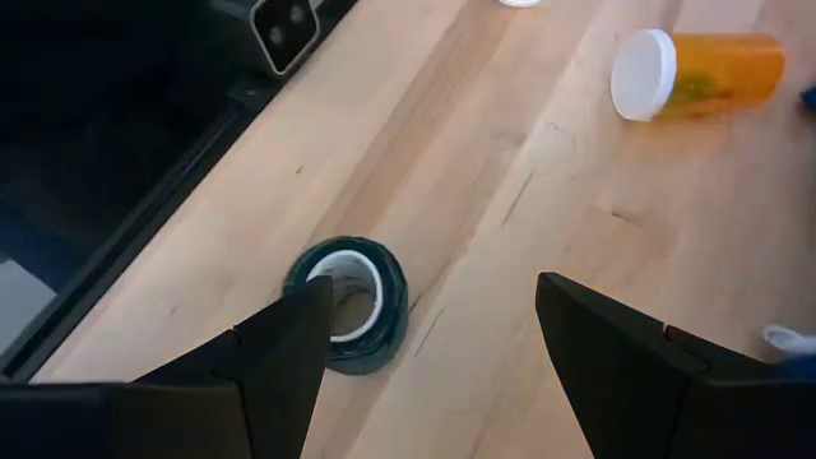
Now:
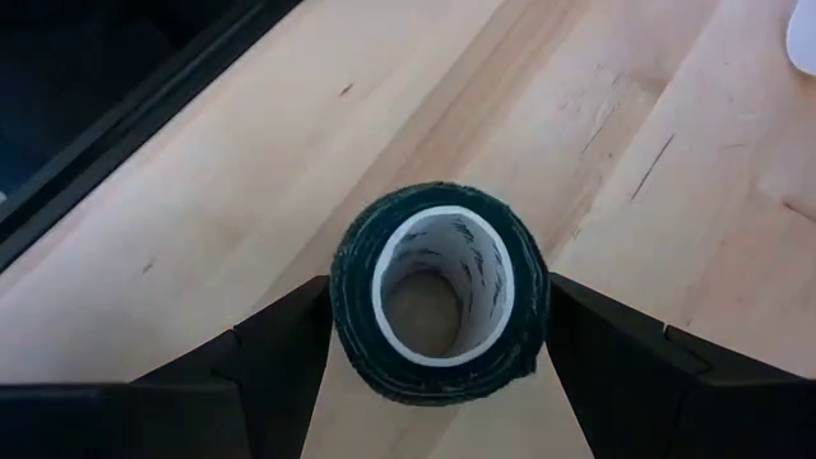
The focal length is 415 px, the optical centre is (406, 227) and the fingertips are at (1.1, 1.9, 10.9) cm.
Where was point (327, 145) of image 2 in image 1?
[287, 212]
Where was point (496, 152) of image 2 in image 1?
[406, 201]
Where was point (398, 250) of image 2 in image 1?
[327, 279]
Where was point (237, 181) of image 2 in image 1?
[227, 247]
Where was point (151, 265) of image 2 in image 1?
[174, 310]
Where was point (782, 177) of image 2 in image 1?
[612, 195]
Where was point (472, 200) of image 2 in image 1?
[359, 245]
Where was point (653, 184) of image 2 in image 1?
[518, 211]
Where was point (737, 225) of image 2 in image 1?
[578, 233]
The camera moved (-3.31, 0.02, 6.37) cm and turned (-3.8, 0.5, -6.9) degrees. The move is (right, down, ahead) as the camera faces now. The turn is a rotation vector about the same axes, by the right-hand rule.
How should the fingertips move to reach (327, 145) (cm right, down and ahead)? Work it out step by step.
In image 1: (287, 212)
Lens distortion: small
Corrected for the turn = (287, 212) rotated by (3.8, -0.5, 6.9) degrees = (287, 170)
Disparity in x = 287 - 327 = -40 px
Pixels from centre = 287 - 406 = -119 px
Depth = (focal length × move right - pixels from centre × move ahead) / disparity = (415 × (-3.31) - (-119) × 6.37) / (-40) = (-1373.65 - (-758.03)) / (-40) = -615.62 / (-40) = 15.4 cm
Right of the camera = (x - centre x) × depth / focal length = (327 - 406) × 15.4 / 415 = -2.9 cm
Down from the camera = (y - centre y) × depth / focal length = (145 - 227) × 15.4 / 415 = -3.0 cm
Offset = (right, down, depth) - fingertips = (-2.9, -3.0, 15.4) - (1.1, 1.9, 10.9) = (-4.0, -4.9, 4.5) cm
Between the fingers? no
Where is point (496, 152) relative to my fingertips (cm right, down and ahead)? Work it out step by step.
In image 1: (406, 201)
Lens distortion: small
Corrected for the turn = (406, 201) rotated by (3.8, -0.5, 6.9) degrees = (407, 173)
Disparity in x = 407 - 496 = -89 px
Pixels from centre = 407 - 406 = 1 px
Depth = (focal length × move right - pixels from centre × move ahead) / disparity = (415 × (-3.31) - 1 × 6.37) / (-89) = (-1373.65 - 6.37) / (-89) = -1380.02 / (-89) = 15.5 cm
Right of the camera = (x - centre x) × depth / focal length = (496 - 406) × 15.5 / 415 = 3.4 cm
Down from the camera = (y - centre y) × depth / focal length = (152 - 227) × 15.5 / 415 = -2.8 cm
Offset = (right, down, depth) - fingertips = (3.4, -2.8, 15.5) - (1.1, 1.9, 10.9) = (2.3, -4.7, 4.6) cm
Between the fingers? no
